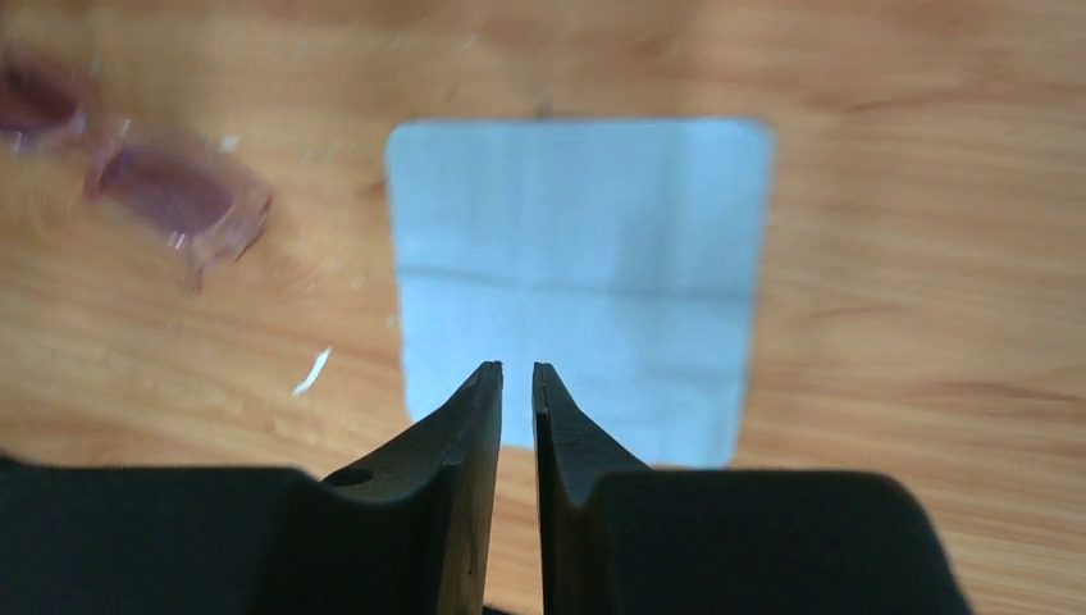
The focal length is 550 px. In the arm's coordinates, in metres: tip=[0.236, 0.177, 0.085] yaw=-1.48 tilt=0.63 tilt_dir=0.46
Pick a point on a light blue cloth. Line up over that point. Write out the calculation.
Light blue cloth: at (578, 224)
Where the gripper would land: (569, 307)
Offset right in the picture ≈ 0.003 m
Offset up in the picture ≈ 0.032 m
Picture right, in the arm's axes = (cos(yaw), sin(yaw)) = (cos(-1.48), sin(-1.48)) = (0.091, -0.996)
Picture up, in the arm's axes = (-sin(yaw), cos(yaw)) = (0.996, 0.091)
Move = offset right × picture right + offset up × picture up = 0.003 × (0.091, -0.996) + 0.032 × (0.996, 0.091) = (0.032, 0.000) m
Goal = tip + move = (0.236, 0.177) + (0.032, 0.000) = (0.268, 0.177) m
Distance to move = √(0.032² + 0.000²) = 0.032 m
Already lined up (within 0.02 m)? 0.032 ≥ 0.02, so no
